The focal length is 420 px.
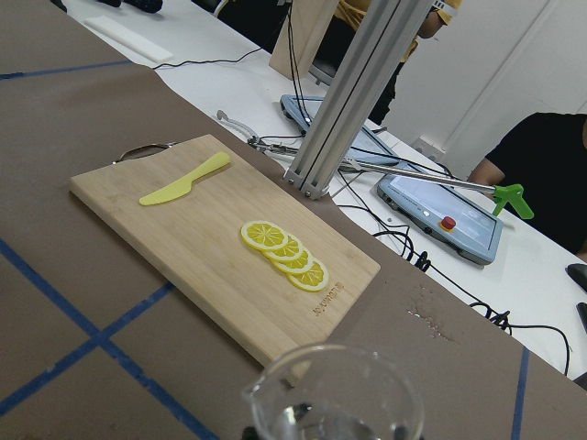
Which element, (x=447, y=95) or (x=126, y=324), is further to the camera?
(x=447, y=95)

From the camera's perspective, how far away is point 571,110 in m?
2.080

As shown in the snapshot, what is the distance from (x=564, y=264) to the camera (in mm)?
1110

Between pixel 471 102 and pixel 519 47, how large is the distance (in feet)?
1.095

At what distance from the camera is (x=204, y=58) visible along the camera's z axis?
3.807 feet

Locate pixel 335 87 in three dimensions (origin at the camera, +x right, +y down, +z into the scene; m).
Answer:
(0.055, -0.176, 0.570)

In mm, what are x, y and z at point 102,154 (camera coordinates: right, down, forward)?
(-250, -83, 552)

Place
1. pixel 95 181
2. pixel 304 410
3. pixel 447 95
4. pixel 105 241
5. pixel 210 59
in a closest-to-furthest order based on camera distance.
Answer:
pixel 304 410
pixel 105 241
pixel 95 181
pixel 210 59
pixel 447 95

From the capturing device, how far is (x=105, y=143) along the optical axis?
571 mm

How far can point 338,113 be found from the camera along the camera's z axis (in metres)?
0.581

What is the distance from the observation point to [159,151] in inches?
23.53

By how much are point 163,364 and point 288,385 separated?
0.154 m

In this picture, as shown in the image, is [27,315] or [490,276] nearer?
[27,315]

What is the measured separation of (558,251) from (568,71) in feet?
4.334

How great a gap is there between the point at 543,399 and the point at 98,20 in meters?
1.200

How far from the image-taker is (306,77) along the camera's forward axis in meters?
1.366

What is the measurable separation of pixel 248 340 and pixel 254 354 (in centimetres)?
1.5

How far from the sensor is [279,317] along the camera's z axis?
17.67 inches

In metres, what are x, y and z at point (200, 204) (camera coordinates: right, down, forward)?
(-0.117, -0.017, 0.528)

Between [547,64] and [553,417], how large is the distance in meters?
2.033

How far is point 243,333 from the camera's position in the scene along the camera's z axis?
1.373 feet

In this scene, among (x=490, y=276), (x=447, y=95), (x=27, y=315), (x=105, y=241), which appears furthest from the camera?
(x=447, y=95)

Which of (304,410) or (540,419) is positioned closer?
(304,410)
